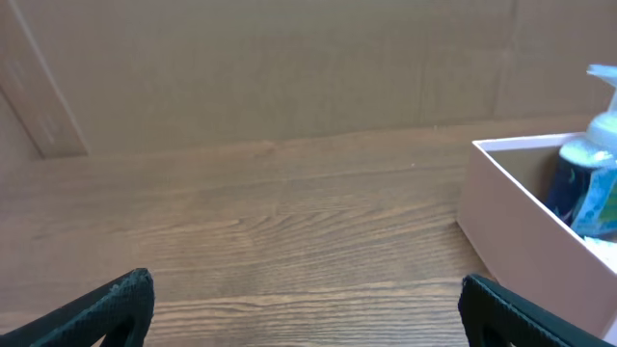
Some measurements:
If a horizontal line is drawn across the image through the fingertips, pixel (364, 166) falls above it.
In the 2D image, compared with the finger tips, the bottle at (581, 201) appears higher.
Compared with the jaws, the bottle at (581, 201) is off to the right.
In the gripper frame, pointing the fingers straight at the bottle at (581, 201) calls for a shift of 0.258 metres right and 0.080 metres down.
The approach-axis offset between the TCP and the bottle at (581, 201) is 0.182 metres.
